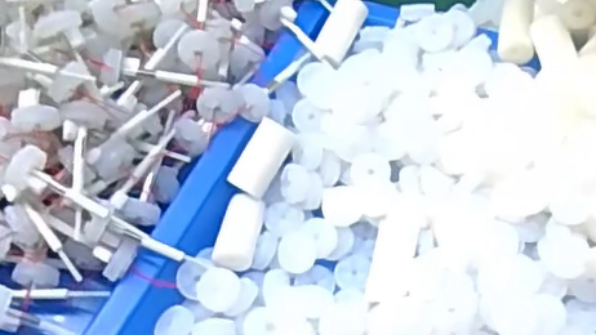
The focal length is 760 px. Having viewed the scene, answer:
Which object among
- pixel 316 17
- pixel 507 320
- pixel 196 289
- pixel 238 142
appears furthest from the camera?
pixel 316 17

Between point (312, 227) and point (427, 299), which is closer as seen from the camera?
point (427, 299)

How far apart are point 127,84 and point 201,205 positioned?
0.07 m

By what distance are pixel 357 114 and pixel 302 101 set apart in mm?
32

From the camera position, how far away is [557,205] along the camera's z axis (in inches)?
14.16

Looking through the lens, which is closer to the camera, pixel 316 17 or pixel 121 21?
pixel 121 21

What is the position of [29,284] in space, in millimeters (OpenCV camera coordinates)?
(-130, 58, 384)

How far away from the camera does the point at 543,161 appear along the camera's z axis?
37.1 cm

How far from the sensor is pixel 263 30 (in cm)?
46.6

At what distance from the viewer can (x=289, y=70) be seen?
1.435 ft

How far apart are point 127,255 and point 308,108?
0.13 meters

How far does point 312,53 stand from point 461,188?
0.13 metres

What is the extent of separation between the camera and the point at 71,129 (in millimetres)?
374

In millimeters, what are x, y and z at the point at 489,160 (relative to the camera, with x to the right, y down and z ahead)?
(99, -4, 383)

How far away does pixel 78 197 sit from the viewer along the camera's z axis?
362 millimetres

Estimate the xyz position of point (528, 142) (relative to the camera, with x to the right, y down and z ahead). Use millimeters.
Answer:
(118, -13, 380)

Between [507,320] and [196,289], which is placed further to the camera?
[196,289]

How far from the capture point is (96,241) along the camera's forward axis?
369mm

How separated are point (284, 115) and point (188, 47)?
0.206 feet

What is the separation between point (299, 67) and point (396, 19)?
0.07m

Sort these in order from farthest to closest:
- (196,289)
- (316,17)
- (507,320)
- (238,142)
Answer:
(316,17)
(238,142)
(196,289)
(507,320)

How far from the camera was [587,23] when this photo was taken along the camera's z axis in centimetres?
41.4

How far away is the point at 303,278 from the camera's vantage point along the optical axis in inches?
15.36
